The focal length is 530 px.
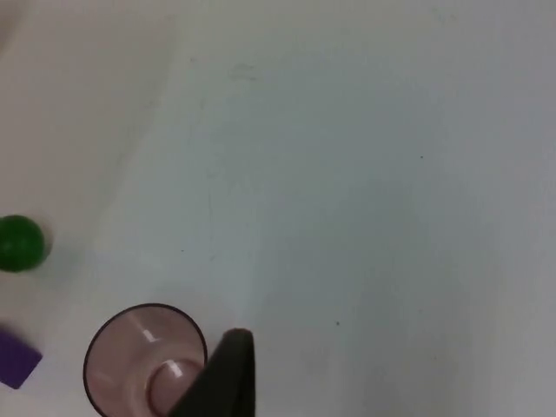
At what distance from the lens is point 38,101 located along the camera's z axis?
50.4 cm

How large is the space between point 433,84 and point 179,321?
1.099ft

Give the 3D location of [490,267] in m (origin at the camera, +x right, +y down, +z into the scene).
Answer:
(0.169, 0.035, 0.422)

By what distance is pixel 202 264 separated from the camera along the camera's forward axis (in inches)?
16.84

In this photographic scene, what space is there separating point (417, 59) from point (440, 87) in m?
0.038

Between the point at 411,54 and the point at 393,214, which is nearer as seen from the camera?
the point at 393,214

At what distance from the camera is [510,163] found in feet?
1.519

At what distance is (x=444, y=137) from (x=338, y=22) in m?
0.167

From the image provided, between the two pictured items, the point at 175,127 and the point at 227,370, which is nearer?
the point at 227,370

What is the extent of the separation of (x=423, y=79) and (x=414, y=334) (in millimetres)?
247

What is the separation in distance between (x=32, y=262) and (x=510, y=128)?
42.0cm

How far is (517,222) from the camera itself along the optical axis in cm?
43.8

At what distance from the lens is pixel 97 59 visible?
0.525 meters

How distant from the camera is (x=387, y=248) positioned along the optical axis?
1.413 ft

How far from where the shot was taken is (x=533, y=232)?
43.4cm

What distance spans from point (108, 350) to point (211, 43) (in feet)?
1.097

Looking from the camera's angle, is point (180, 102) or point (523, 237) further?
point (180, 102)

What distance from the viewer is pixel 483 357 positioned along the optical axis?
1.284ft

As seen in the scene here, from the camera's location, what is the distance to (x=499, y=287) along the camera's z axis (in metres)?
0.414

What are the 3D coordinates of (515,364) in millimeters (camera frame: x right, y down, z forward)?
(174, 103, 389)

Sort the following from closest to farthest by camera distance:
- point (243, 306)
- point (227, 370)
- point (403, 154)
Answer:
point (227, 370)
point (243, 306)
point (403, 154)

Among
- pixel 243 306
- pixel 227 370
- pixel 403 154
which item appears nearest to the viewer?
pixel 227 370

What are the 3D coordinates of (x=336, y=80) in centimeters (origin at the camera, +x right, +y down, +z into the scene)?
(5.7, -13.7, 50.8)
